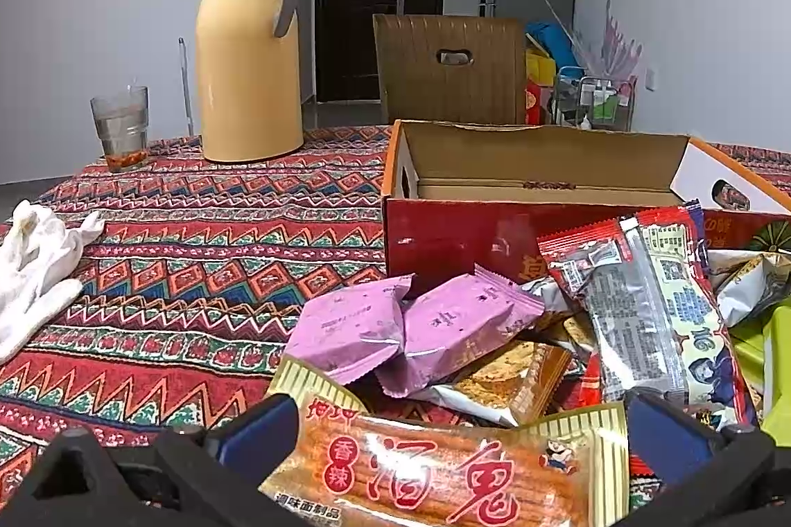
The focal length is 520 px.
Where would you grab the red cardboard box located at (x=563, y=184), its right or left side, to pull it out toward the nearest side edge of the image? Right.
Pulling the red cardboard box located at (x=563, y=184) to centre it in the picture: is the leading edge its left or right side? Left.
